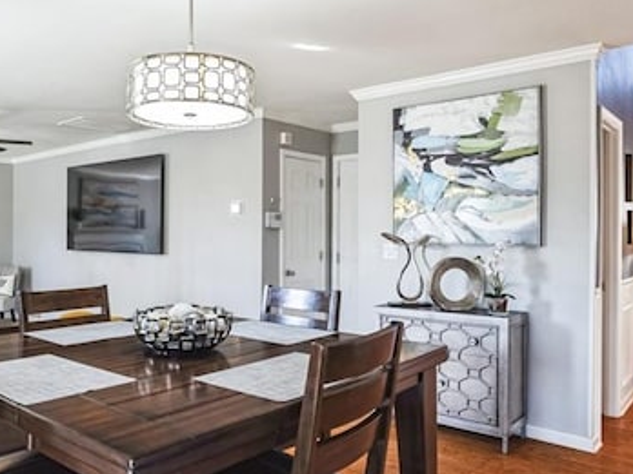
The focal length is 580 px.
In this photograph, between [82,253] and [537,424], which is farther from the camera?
[82,253]

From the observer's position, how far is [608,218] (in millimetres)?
4145

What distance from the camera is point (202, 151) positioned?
5273 millimetres

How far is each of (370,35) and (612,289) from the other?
2394 millimetres

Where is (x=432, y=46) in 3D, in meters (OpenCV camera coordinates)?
(0.62, -1.05, 3.32)

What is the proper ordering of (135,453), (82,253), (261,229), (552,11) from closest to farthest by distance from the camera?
1. (135,453)
2. (552,11)
3. (261,229)
4. (82,253)

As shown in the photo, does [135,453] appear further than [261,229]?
No

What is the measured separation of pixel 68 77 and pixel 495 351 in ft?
10.6

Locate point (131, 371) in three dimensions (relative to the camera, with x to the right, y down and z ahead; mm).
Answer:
(-546, 396, 1659)

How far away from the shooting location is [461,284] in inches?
150

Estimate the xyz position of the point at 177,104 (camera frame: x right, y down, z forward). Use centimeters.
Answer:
(-50, -47, 202)

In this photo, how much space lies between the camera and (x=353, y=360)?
4.36ft

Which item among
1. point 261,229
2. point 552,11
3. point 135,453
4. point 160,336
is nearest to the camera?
point 135,453

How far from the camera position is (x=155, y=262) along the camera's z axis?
5.74m

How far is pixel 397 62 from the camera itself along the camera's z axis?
3622 mm

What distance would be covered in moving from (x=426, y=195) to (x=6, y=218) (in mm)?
6085

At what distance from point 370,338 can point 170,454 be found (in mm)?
527

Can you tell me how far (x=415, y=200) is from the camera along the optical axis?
402 cm

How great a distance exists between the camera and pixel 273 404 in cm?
139

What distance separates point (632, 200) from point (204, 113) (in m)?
3.84

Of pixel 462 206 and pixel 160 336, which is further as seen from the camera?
pixel 462 206

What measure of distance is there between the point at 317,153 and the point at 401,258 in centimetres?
171

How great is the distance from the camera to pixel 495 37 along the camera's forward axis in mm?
3209
